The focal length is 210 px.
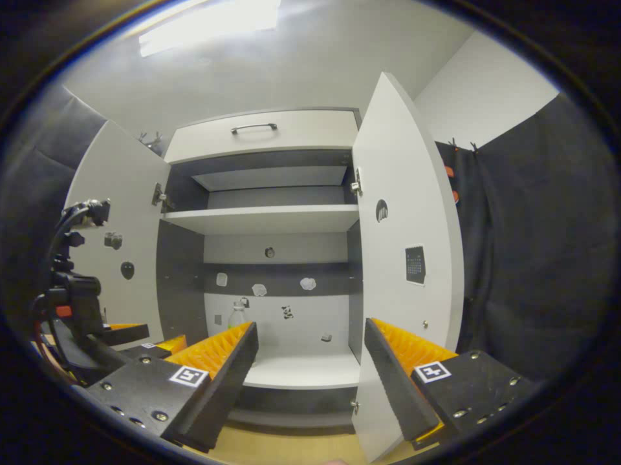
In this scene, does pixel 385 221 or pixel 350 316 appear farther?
pixel 350 316

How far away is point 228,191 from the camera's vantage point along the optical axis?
69.5cm

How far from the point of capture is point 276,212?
1.409ft

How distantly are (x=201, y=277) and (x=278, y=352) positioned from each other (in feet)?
1.27

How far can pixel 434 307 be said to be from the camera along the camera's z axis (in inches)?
5.99

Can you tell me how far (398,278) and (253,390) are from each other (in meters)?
0.47

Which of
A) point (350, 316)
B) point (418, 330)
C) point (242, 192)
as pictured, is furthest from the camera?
point (242, 192)

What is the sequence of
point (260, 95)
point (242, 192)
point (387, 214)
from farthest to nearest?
point (260, 95) > point (242, 192) > point (387, 214)

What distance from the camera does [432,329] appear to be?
0.482 feet

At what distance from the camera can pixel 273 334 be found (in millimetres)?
596

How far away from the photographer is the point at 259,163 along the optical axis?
51.1 cm

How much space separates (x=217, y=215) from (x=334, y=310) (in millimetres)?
471

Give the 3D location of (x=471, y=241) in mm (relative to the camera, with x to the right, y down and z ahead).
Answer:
(747, 43, 746)

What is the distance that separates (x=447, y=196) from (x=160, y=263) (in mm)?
563

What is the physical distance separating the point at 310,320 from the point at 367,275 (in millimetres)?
345

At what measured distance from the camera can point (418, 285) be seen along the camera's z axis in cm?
18.7

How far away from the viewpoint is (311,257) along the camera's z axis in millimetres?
648

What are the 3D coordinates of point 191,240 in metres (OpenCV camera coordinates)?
(-0.369, 0.026, 0.570)

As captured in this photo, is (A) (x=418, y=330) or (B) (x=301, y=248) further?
(B) (x=301, y=248)

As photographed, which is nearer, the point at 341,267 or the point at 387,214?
the point at 387,214

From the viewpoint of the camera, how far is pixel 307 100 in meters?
1.68

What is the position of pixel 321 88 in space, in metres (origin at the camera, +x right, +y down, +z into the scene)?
(0.113, -1.560, 1.515)

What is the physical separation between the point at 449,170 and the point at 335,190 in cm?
65.6
